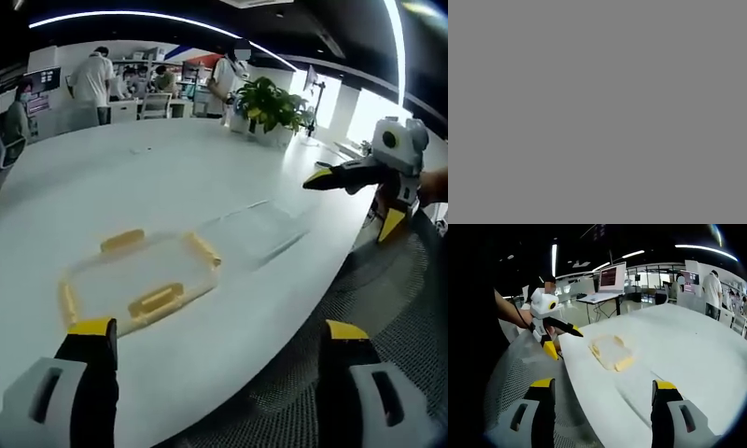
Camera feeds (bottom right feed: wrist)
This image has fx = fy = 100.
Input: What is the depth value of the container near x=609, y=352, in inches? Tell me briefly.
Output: I'd say 13.8 inches.
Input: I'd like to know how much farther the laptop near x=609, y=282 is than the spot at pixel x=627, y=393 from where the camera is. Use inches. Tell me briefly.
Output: Estimated 20.5 inches.
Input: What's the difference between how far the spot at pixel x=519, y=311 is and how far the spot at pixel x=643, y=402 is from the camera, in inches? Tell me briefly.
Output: 1.7 inches more distance.
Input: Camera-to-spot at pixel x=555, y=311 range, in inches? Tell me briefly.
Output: Maybe 10.8 inches.
